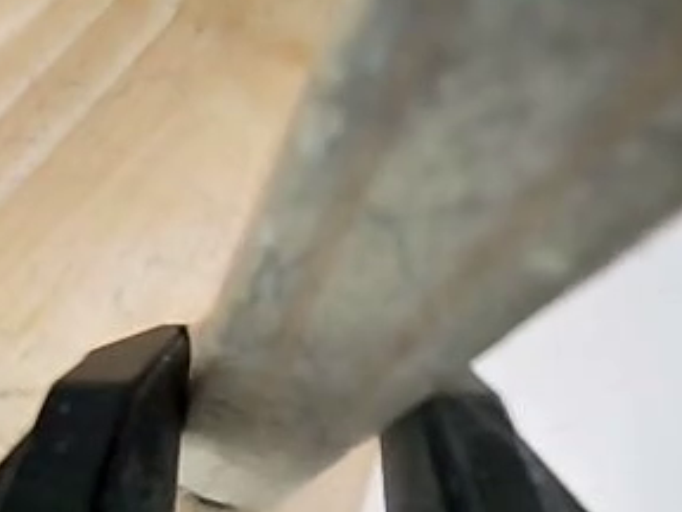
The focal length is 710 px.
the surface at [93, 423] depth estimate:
3 in.
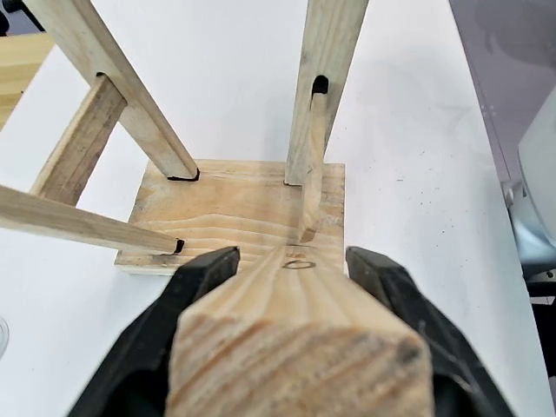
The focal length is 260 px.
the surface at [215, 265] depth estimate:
3 in.
